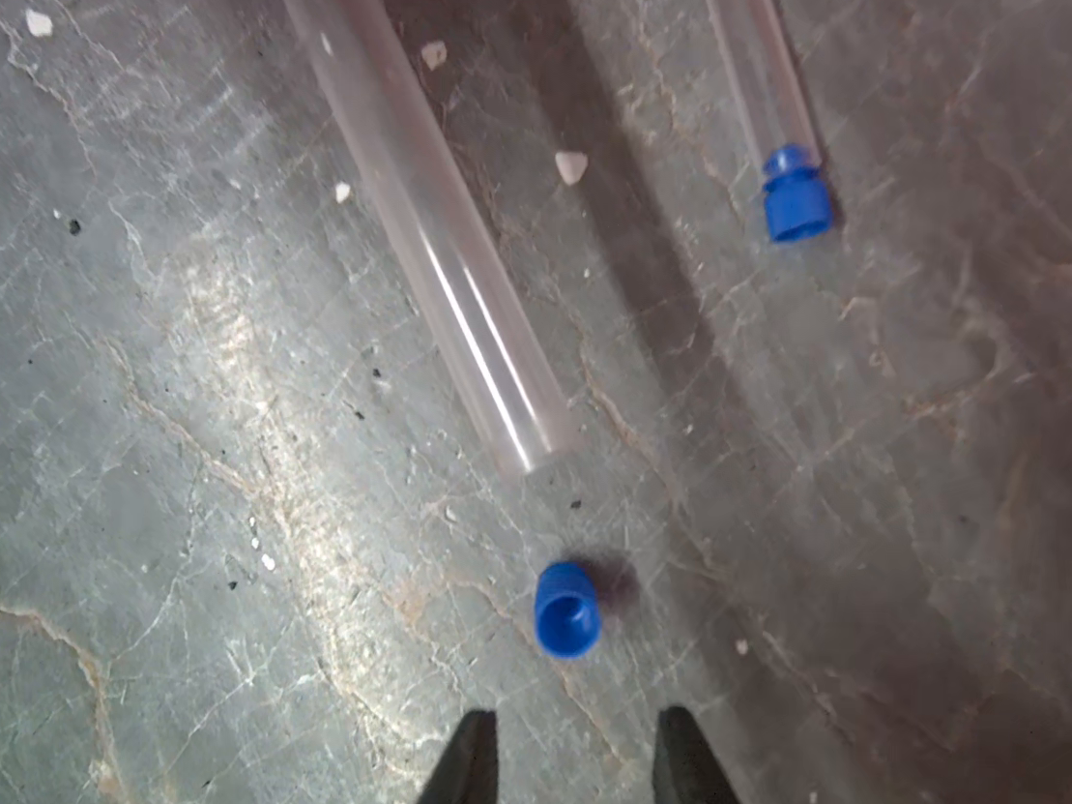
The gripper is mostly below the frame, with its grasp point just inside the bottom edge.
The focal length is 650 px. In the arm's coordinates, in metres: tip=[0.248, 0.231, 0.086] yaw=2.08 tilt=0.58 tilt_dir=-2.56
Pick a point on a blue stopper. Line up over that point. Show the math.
Blue stopper: at (567, 612)
Going straight down, the gripper lands at: (583, 641)
Gap right in the picture: about -0.005 m
Gap up in the picture: about 0.006 m
Picture right, in the arm's axes = (cos(yaw), sin(yaw)) = (cos(2.08), sin(2.08)) = (-0.487, 0.873)
Picture up, in the arm's axes = (-sin(yaw), cos(yaw)) = (-0.873, -0.487)
Move = gap right * picture right + gap up * picture up = -0.005 * (-0.487, 0.873) + 0.006 * (-0.873, -0.487) = (-0.003, -0.007) m
New position = tip + move = (0.248, 0.231) + (-0.003, -0.007) = (0.245, 0.224) m
Length of the move = sqrt((-0.003)^2 + (-0.007)^2) = 0.008 m
Lined up before the move (within 0.02 m)? 0.008 < 0.02, so yes
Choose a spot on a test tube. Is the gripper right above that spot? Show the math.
Test tube: at (799, 214)
Going straight down, the gripper lands at: (583, 641)
Gap right in the picture: about 0.053 m
Gap up in the picture: about 0.097 m
Picture right, in the arm's axes = (cos(yaw), sin(yaw)) = (cos(2.08), sin(2.08)) = (-0.487, 0.873)
Picture up, in the arm's axes = (-sin(yaw), cos(yaw)) = (-0.873, -0.487)
Move = gap right * picture right + gap up * picture up = 0.053 * (-0.487, 0.873) + 0.097 * (-0.873, -0.487) = (-0.110, -0.001) m
New position = tip + move = (0.248, 0.231) + (-0.110, -0.001) = (0.138, 0.230) m
Length of the move = sqrt((-0.110)^2 + (-0.001)^2) = 0.110 m
Lined up (within 0.02 m)? 0.110 >= 0.02, so no
